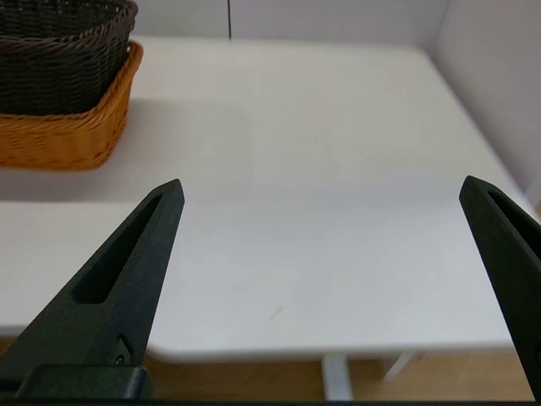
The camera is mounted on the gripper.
**Question:** If you measured straight from the spot at pixel (x=518, y=137) to the spot at pixel (x=520, y=89) with a ruler, what would you get?
**Answer:** 6.3 centimetres

**Question:** Does the dark basket seen at (x=22, y=62) sit beyond the 20 centimetres mark from the camera? Yes or no?
**Answer:** yes

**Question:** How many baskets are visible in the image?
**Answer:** There are two baskets visible in the image.

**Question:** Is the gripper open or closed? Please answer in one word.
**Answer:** Open

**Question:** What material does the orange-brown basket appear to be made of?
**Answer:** The orange-brown basket appears to be made of woven wicker.

